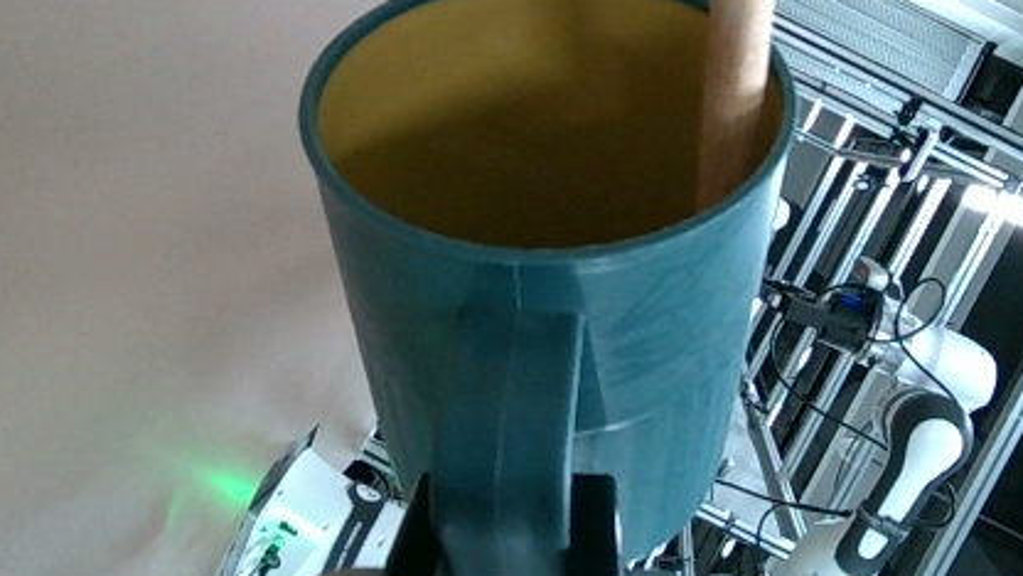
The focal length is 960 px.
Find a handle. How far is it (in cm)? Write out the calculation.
Position in the image: (507, 419)
Endpoints: (430, 493), (568, 500)
Apparent size = sqrt((568 - 430)^2 + (500 - 493)^2) = 138 px
Actual size ≈ 1.7 cm
Distance = focal length * actual size / apparent size = 960 * 1.7 / 138 = 11.8 cm
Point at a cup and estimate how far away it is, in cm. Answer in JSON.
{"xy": [552, 308], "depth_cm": 13.0}
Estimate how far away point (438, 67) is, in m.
0.18
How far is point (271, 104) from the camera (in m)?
0.68
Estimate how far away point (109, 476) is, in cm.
71.3
